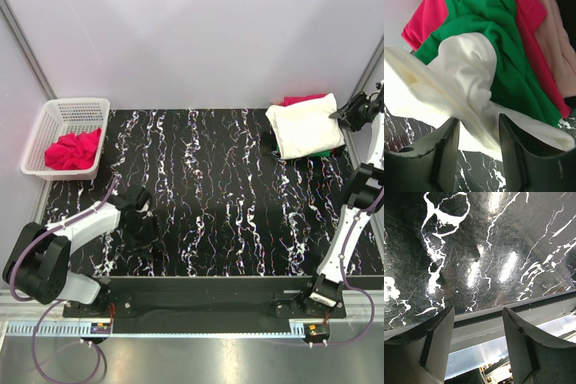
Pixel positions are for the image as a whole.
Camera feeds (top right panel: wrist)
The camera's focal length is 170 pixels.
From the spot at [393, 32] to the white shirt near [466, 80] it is 274 millimetres.
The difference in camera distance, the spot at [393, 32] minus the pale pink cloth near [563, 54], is 145 millimetres.
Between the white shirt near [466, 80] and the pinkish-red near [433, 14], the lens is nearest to the white shirt.
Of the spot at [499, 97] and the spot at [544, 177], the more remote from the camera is the spot at [499, 97].
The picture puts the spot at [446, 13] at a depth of 224 millimetres.
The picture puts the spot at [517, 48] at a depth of 169 millimetres.
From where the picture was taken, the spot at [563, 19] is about 187 millimetres away.
